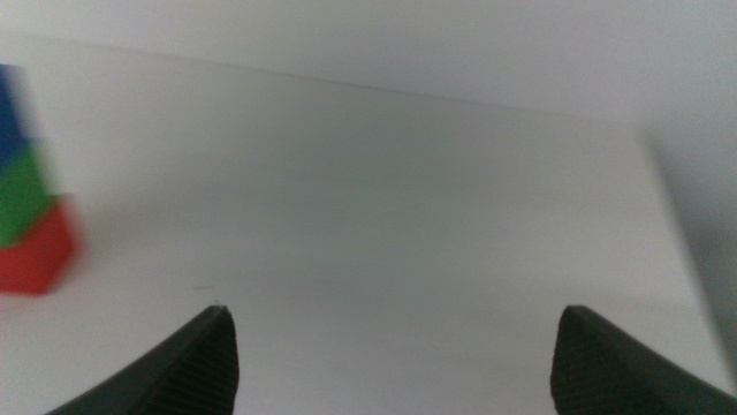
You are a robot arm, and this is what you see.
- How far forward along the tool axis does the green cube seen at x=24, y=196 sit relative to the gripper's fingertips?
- Around 19.4 centimetres forward.
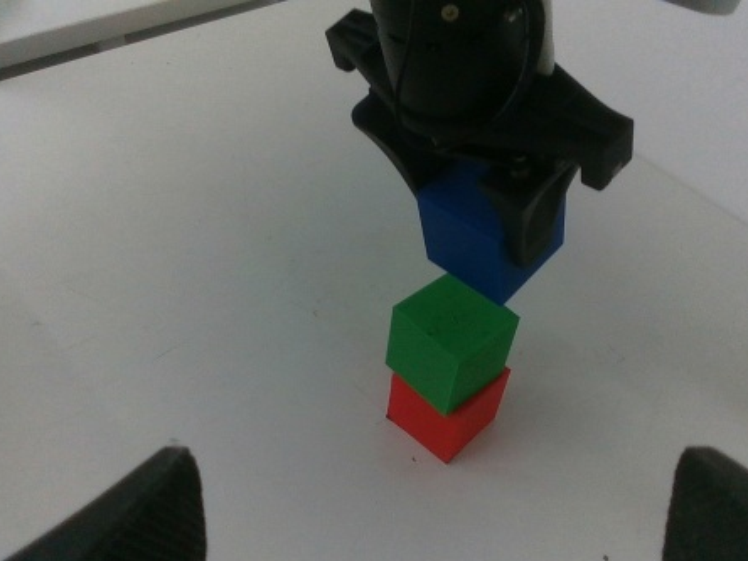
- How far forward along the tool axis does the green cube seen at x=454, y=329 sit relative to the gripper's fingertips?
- Around 26.5 centimetres forward.
